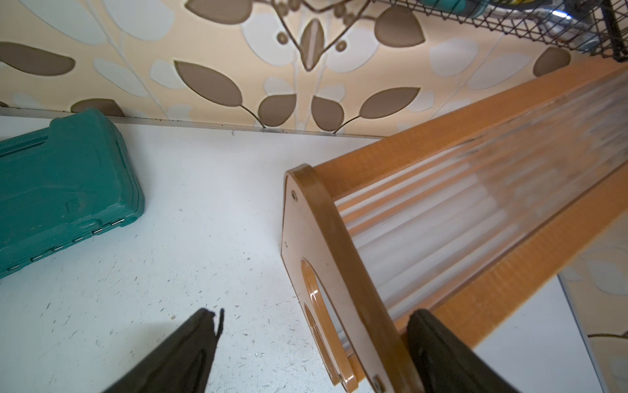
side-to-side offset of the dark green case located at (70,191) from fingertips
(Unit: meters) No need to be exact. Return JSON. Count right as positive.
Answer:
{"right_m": -0.35}
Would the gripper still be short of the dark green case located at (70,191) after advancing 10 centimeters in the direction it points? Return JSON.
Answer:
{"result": true}
